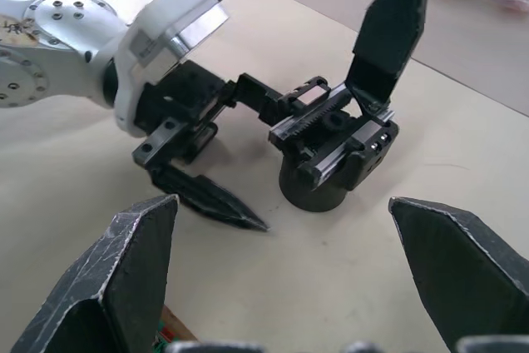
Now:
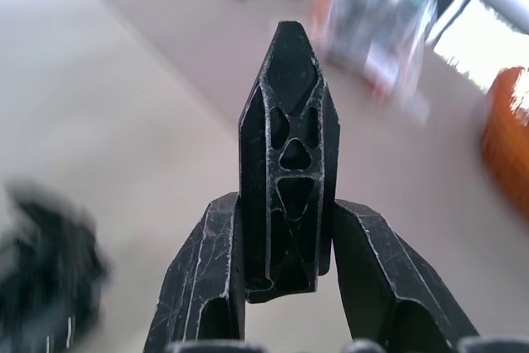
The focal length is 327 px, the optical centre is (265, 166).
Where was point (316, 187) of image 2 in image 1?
moved
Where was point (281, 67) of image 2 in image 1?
moved
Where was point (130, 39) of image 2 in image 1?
[289, 4]
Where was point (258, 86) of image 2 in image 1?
moved
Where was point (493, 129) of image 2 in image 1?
out of view
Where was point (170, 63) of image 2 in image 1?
[328, 15]
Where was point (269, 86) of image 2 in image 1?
moved
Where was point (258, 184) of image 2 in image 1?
moved
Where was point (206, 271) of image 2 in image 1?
on the gripper
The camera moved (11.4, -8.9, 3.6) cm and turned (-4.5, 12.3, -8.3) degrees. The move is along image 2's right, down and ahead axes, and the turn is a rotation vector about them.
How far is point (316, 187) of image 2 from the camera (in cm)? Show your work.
In image 1: it moved, so can't triangulate
Depth by eye ≈ 8.6 cm
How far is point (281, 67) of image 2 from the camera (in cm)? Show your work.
In image 1: it moved, so can't triangulate
Depth by eye ≈ 8.6 cm
